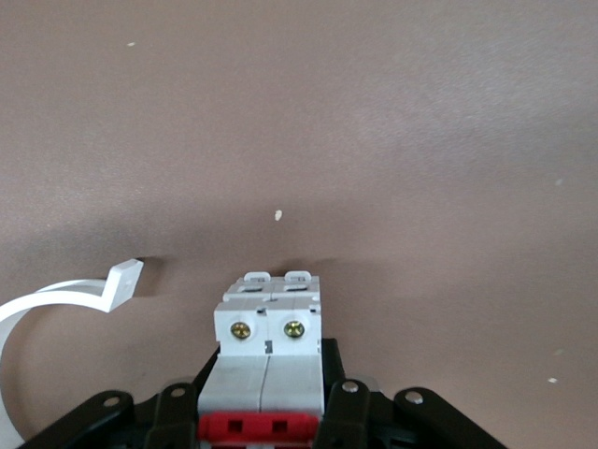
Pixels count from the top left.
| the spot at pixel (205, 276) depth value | 18 cm. |
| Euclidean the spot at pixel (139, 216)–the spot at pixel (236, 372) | 10 cm. |
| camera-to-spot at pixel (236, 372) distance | 11 cm. |
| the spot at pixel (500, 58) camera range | 16 cm. |
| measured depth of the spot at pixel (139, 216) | 18 cm. |
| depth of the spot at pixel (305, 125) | 17 cm. |
